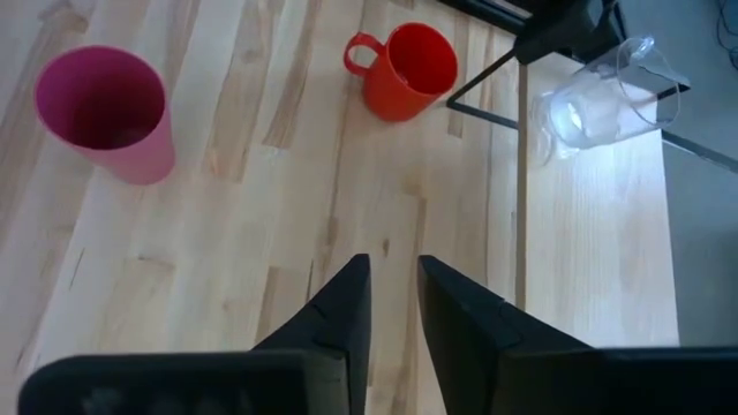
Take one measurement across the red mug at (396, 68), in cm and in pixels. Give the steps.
Real size ≈ 10.7 cm
Endpoints: (363, 86), (447, 42)
Apparent size = √((447 - 363)² + (86 - 42)²) = 95 px
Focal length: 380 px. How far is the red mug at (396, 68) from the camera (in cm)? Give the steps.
Depth = focal length · real size / apparent size = 380 · 10.7 / 95 = 42.8 cm
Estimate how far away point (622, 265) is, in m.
0.367
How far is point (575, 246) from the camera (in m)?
0.350
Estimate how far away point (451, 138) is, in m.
0.508
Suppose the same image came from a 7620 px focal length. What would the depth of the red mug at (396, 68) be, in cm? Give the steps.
Depth = focal length · real size / apparent size = 7620 · 10.7 / 95 = 858.3 cm
